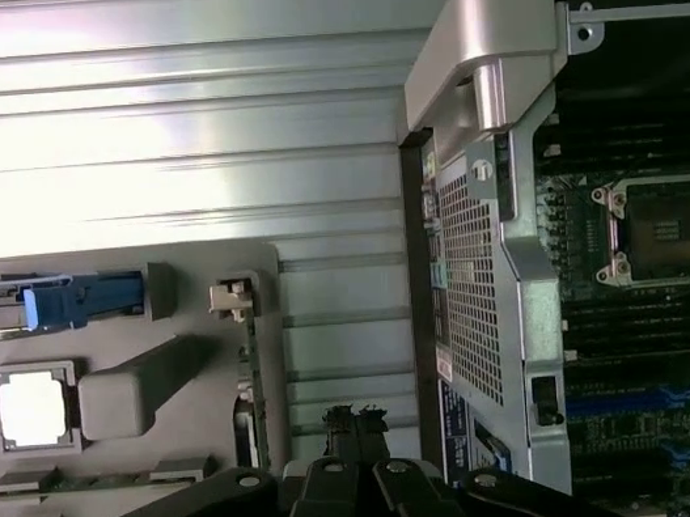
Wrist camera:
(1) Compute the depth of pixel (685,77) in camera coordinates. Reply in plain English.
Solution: From the lens, pixel (685,77) is about 33.1 centimetres away.
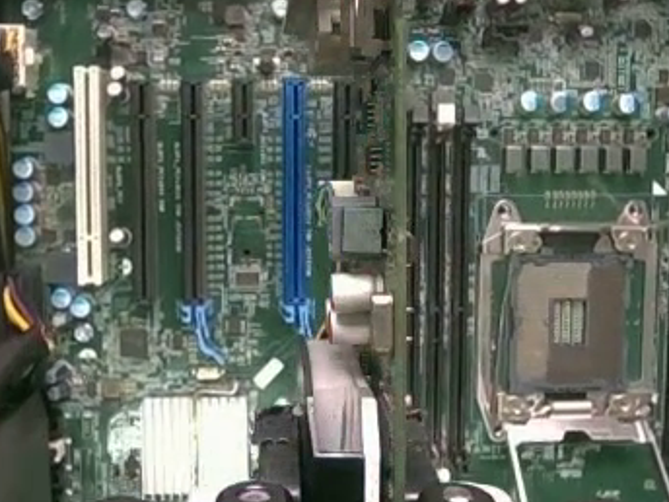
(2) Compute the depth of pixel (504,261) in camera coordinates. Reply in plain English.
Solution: From the lens, pixel (504,261) is about 32.5 centimetres away.
